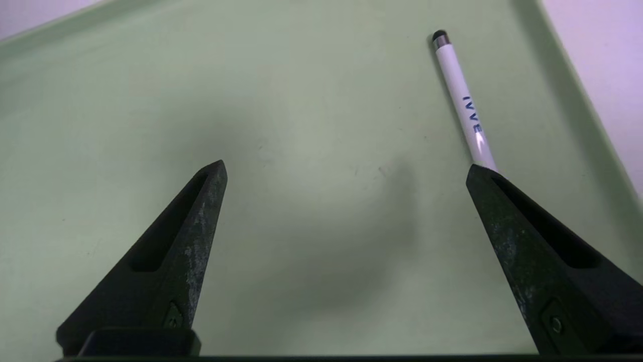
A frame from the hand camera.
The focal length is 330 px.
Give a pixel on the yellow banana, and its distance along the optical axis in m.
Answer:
not visible
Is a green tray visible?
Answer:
yes
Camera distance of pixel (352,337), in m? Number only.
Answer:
0.170
